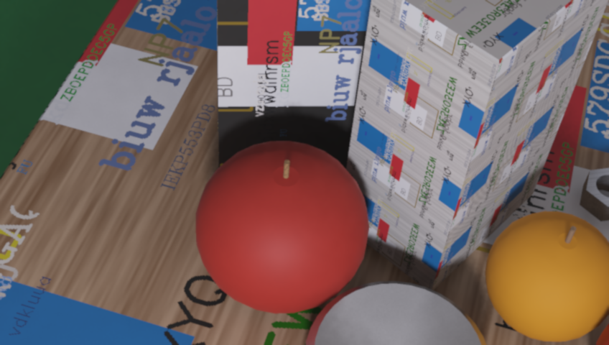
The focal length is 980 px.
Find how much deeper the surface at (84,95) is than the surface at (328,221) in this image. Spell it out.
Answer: Thirteen centimetres
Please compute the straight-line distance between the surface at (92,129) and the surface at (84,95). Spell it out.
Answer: Three centimetres
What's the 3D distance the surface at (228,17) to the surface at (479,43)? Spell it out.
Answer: Twelve centimetres
